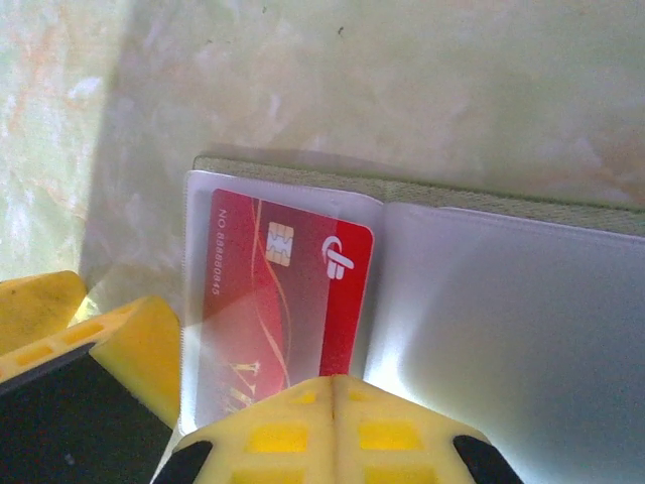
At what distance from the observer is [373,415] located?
71 mm

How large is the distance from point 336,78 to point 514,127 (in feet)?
0.157

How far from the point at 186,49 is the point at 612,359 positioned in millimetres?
151

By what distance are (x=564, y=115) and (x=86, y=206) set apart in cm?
19.6

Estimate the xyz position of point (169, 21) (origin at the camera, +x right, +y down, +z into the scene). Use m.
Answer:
(-0.055, -0.079, 0.138)

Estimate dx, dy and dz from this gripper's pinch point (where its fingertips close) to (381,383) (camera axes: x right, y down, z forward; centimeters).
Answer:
(1.4, 0.2, 1.5)

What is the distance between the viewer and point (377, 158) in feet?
0.335

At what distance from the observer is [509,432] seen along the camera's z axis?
0.091 metres

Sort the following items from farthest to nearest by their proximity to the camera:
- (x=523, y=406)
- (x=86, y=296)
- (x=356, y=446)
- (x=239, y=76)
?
(x=86, y=296), (x=239, y=76), (x=523, y=406), (x=356, y=446)

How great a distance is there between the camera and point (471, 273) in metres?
0.092

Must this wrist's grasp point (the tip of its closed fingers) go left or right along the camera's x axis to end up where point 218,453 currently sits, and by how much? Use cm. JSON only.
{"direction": "left", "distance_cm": 1.8}

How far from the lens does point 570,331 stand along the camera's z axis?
3.24 inches

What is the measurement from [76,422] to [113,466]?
16 millimetres

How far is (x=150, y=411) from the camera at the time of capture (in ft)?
0.352

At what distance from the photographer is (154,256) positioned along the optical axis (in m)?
0.161

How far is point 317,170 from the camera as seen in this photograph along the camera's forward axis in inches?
4.43

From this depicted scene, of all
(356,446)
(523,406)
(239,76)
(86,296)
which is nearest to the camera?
(356,446)

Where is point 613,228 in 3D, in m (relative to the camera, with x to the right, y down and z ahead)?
(0.057, -0.003, 0.077)

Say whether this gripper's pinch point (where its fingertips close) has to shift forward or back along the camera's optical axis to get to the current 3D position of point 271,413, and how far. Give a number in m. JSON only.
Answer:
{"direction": "back", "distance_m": 0.020}

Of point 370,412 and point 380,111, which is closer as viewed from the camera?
point 370,412

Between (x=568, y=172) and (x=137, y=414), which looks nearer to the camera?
(x=568, y=172)

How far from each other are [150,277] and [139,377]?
6.7 cm

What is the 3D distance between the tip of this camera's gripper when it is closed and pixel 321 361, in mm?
19

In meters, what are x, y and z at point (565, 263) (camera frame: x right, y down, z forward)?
(0.051, 0.004, 0.082)

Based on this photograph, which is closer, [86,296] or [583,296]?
[583,296]

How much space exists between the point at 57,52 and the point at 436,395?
21.8 centimetres

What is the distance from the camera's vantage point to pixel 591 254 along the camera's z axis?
79 mm
